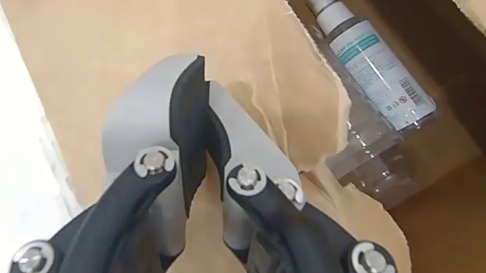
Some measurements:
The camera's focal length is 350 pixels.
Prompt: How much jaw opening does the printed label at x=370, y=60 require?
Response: Around 35 mm.

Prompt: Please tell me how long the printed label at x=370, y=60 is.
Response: Around 83 mm.

